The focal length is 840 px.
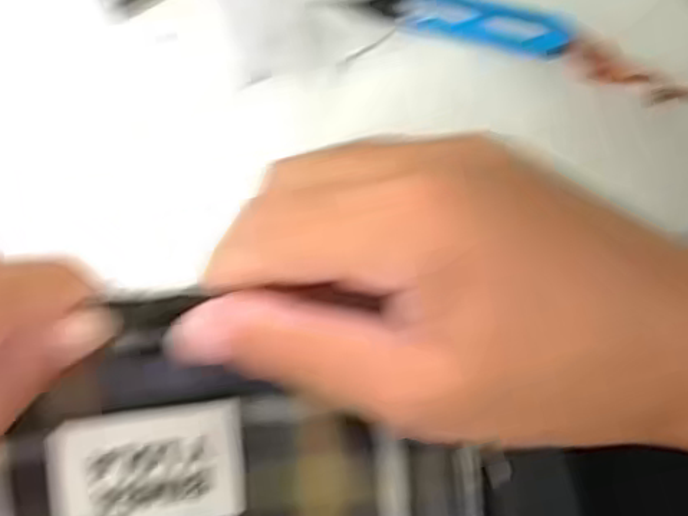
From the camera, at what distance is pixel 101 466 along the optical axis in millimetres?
226

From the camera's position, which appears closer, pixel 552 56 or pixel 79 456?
pixel 79 456

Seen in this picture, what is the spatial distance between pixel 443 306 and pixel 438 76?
18.2 centimetres

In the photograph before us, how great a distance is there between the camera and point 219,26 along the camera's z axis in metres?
0.364

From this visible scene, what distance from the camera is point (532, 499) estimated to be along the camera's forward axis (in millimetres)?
527

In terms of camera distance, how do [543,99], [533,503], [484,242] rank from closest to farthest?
[484,242] → [543,99] → [533,503]

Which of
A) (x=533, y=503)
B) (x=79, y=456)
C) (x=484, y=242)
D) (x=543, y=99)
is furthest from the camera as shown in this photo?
(x=533, y=503)

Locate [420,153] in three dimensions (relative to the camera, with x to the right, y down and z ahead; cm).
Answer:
(1.8, -2.5, 20.0)

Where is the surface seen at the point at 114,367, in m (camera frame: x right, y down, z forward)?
(-0.061, 0.029, 0.224)

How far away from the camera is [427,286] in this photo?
0.629ft

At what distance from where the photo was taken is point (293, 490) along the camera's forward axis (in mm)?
246

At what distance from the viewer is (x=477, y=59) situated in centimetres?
35.2

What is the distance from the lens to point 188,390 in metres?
0.235

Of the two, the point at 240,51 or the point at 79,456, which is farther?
the point at 240,51

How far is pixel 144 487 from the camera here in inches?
9.10

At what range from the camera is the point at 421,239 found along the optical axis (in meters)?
0.190

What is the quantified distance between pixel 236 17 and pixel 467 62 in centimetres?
10.1

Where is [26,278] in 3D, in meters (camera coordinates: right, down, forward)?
(-0.073, 0.005, 0.195)

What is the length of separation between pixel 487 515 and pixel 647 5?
0.250 meters

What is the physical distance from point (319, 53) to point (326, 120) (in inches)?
1.28

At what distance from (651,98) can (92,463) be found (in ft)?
0.840

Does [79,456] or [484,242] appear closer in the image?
[484,242]

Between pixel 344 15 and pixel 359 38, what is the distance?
1.3cm
